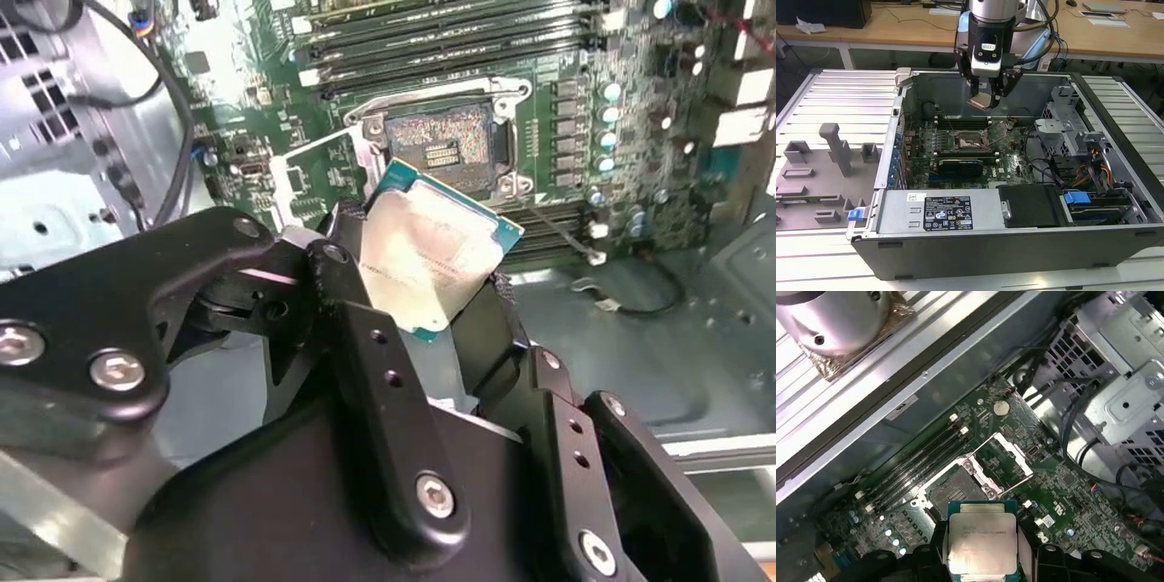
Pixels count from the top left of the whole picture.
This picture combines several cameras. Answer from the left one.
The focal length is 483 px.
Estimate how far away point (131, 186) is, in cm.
30.8
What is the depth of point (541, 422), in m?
0.092
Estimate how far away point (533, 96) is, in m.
0.259
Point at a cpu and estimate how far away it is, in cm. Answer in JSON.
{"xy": [435, 257], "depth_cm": 14.3}
